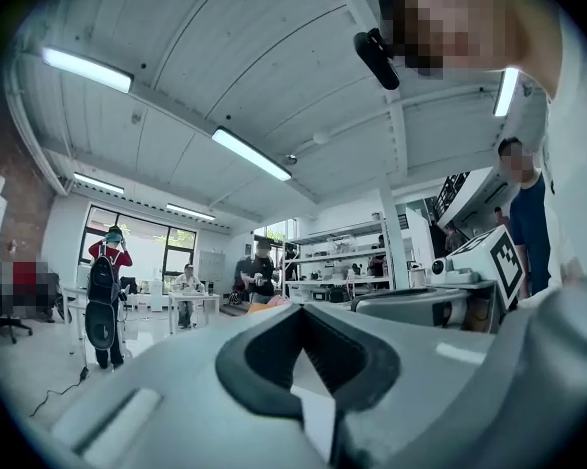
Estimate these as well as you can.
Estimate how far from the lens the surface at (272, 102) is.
Seen from the camera, the surface at (272, 102) lies at a depth of 131 centimeters.
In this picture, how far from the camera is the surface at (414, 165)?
The surface at (414, 165) appears at a camera distance of 215 centimeters.
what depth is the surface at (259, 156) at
Measured from the camera, the surface at (259, 156) is 168 centimeters away.
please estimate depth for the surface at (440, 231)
The camera sees the surface at (440, 231) at a depth of 553 centimeters.
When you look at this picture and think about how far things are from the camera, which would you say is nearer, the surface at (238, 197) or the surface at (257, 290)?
Between the surface at (257, 290) and the surface at (238, 197), the nearer to the camera turns out to be the surface at (257, 290).
